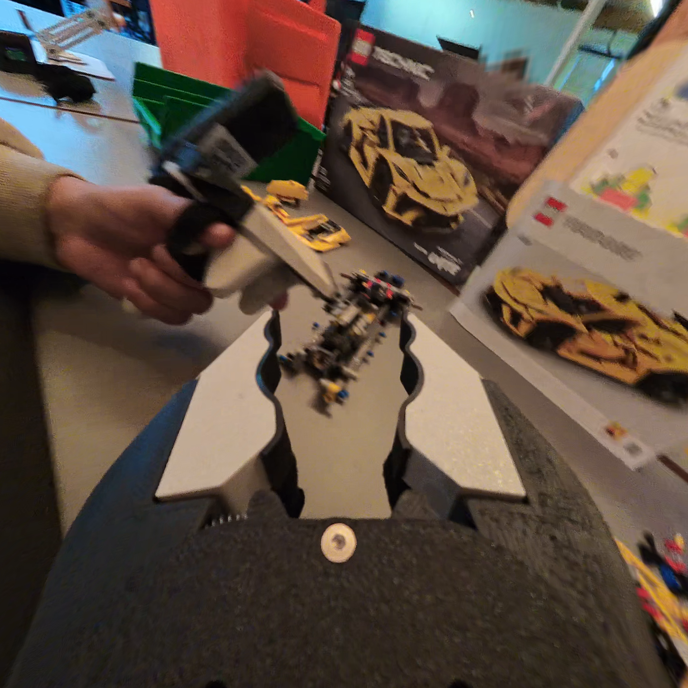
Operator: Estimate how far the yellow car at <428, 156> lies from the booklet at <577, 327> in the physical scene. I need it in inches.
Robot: 13.3 in
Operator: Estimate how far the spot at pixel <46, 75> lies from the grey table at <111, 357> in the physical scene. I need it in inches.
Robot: 28.4 in
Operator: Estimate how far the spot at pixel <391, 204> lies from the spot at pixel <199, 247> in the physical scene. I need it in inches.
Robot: 17.5 in
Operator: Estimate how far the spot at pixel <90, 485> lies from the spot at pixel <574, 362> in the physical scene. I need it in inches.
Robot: 17.6 in
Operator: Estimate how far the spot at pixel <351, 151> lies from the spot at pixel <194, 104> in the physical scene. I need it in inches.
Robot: 10.5 in
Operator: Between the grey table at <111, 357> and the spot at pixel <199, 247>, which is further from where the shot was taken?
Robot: The grey table at <111, 357>
